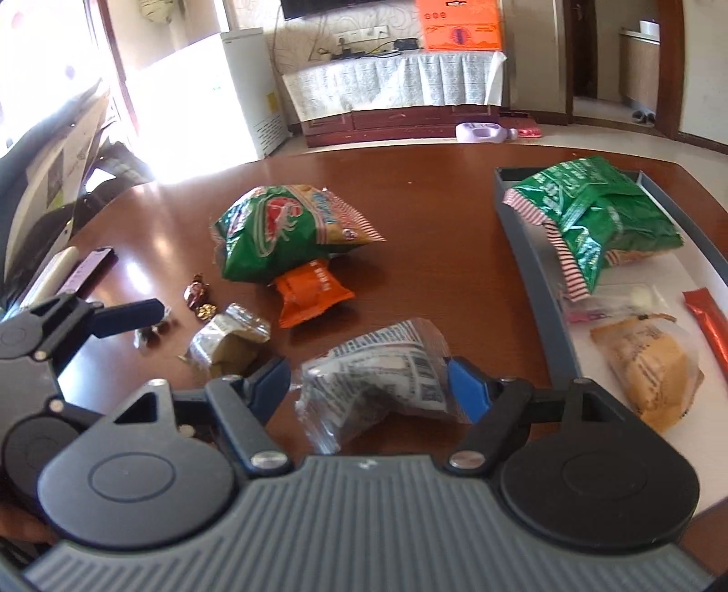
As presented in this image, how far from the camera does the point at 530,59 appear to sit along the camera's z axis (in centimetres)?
159.0

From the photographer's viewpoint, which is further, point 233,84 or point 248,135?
point 248,135

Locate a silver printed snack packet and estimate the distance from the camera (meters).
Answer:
[382, 369], 0.133 meters

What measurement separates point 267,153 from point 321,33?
0.914m

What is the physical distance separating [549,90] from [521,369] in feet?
7.334

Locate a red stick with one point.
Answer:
(710, 324)

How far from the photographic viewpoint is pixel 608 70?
88.70 inches

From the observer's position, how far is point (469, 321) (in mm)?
215

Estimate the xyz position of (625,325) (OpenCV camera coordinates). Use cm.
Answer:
(15.5, 2.8, 15.9)

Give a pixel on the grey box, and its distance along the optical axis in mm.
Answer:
[542,292], 182 mm

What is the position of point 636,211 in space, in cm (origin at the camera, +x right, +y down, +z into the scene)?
(18.3, -4.6, 17.4)

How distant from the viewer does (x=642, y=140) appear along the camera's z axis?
1.562m

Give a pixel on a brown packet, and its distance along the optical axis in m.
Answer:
[646, 364], 0.119 m

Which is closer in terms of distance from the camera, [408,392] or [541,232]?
[408,392]

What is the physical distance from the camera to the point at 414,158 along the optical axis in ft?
1.412

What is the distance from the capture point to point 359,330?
0.227 meters

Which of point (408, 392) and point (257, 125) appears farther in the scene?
point (257, 125)

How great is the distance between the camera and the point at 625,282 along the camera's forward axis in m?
0.195

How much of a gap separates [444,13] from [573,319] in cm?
174.0

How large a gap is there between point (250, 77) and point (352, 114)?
679 mm

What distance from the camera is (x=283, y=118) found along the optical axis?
7.044 feet
